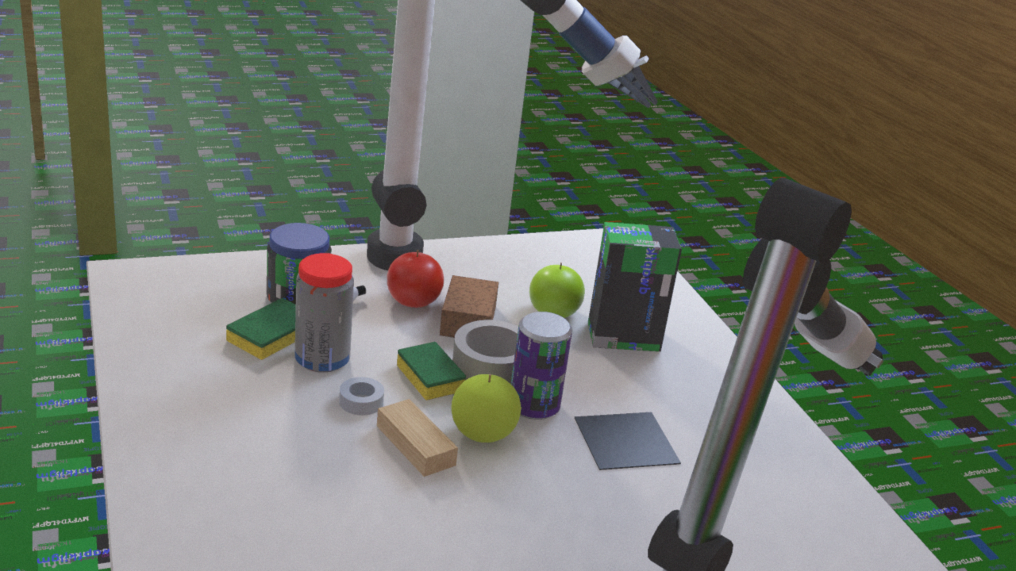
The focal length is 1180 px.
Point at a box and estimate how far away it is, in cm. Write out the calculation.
Location: (467, 303)
Edges: (444, 305), (494, 312)
Size in pixels = √((494 − 444)² + (312 − 305)²) = 50 px
True size ≈ 6.9 cm
Depth = focal length × true size / size in pixels = 1180 × 6.9 / 50 = 162.8 cm
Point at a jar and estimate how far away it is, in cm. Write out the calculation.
Location: (324, 312)
Edges: (323, 372), (325, 253)
Size in pixels = √((325 − 323)² + (372 − 253)²) = 119 px
True size ≈ 15.2 cm
Depth = focal length × true size / size in pixels = 1180 × 15.2 / 119 = 150.7 cm
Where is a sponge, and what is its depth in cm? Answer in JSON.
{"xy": [430, 369], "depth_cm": 149.7}
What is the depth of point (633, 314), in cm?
160.9
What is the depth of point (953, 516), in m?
2.852
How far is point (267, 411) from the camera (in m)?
1.428
